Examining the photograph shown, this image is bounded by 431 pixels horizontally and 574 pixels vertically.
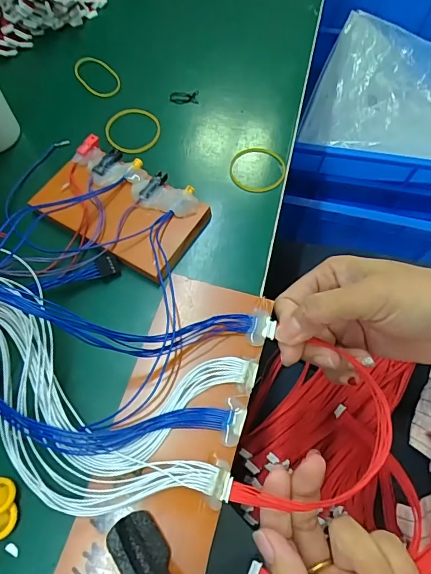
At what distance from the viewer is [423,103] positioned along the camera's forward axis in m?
0.733

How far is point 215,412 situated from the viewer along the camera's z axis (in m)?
0.248

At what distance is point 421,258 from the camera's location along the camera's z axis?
29.04 inches

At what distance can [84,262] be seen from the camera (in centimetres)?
29.3

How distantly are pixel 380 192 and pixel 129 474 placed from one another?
2.174 ft

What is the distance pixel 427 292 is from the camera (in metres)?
0.246

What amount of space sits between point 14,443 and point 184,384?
4.11 inches

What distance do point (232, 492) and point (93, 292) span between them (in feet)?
0.532

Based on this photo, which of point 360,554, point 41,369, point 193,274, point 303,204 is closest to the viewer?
point 360,554

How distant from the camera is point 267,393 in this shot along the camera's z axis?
378 millimetres

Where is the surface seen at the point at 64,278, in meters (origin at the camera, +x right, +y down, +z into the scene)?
(-0.104, -0.006, 0.288)

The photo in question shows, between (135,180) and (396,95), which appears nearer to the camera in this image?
(135,180)

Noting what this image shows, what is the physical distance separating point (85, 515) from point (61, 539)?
24 mm

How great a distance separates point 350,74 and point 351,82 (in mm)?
13

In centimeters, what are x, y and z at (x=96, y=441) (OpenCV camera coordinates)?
(-6.8, 8.8, 24.0)

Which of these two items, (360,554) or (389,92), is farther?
(389,92)

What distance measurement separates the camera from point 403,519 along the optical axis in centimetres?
31.3

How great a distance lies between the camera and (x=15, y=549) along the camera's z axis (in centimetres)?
22.9

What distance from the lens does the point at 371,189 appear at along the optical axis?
0.733m

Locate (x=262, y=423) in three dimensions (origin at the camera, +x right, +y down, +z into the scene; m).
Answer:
(0.041, 0.119, 0.363)

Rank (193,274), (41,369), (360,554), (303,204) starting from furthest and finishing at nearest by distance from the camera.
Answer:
(303,204), (193,274), (41,369), (360,554)

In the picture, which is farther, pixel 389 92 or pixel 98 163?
pixel 389 92

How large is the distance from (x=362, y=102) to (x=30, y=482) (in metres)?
0.724
